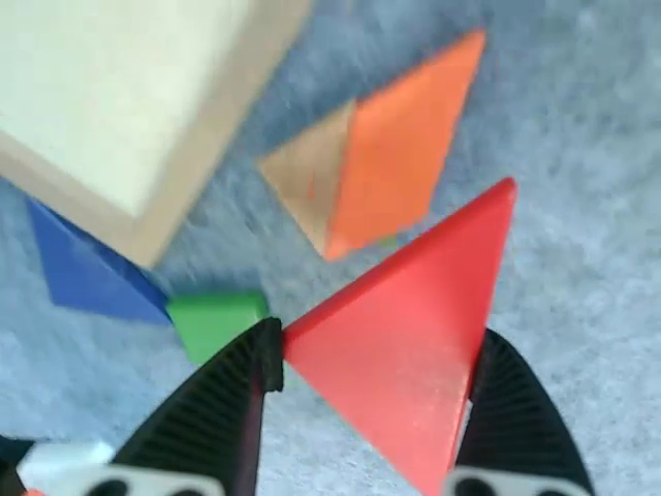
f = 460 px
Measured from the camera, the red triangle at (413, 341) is 11 cm away.
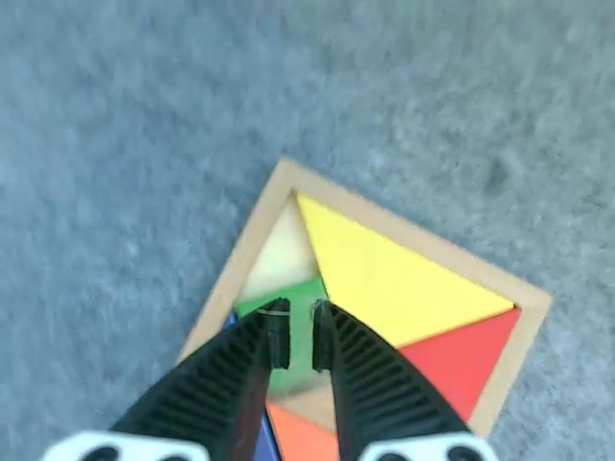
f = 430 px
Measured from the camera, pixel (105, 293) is 18 cm away.
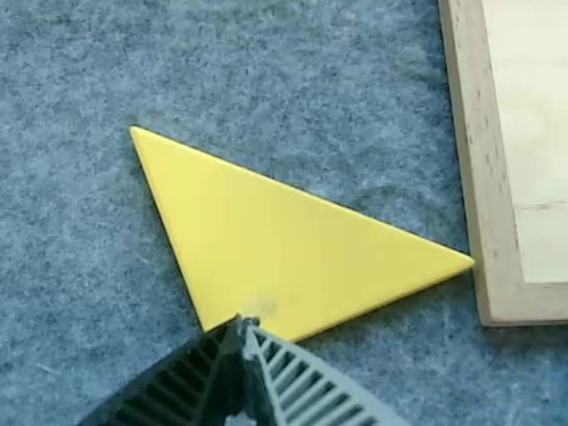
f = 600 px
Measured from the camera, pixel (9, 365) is 15 cm away.
